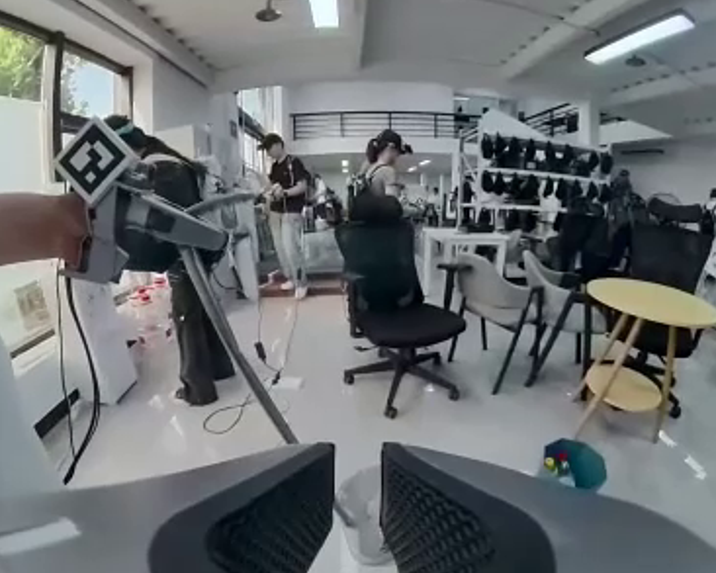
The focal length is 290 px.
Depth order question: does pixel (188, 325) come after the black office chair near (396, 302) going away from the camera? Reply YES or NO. NO
